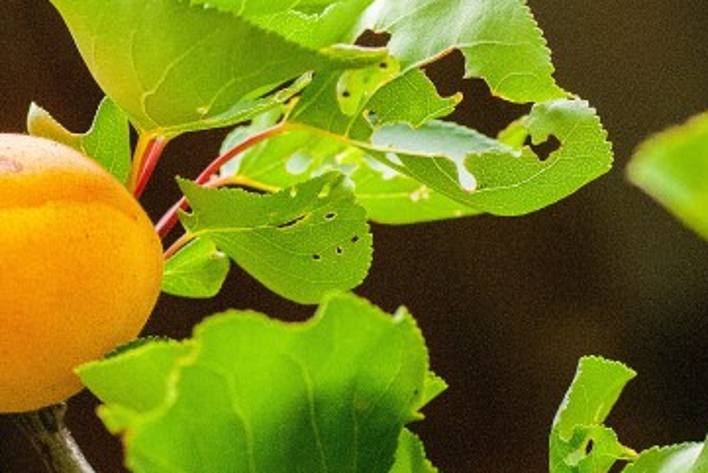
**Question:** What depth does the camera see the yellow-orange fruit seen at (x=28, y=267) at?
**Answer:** 36.8 centimetres.

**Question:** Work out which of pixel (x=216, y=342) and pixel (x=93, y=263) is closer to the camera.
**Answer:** Pixel (x=216, y=342).

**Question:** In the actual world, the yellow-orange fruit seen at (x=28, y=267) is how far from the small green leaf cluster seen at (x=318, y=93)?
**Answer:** 6.4 centimetres.

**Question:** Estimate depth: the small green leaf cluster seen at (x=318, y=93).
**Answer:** 39.5 centimetres.

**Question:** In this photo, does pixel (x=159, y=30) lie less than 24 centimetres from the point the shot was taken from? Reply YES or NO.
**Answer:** NO.

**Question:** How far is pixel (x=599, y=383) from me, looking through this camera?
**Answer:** 41.0 centimetres.

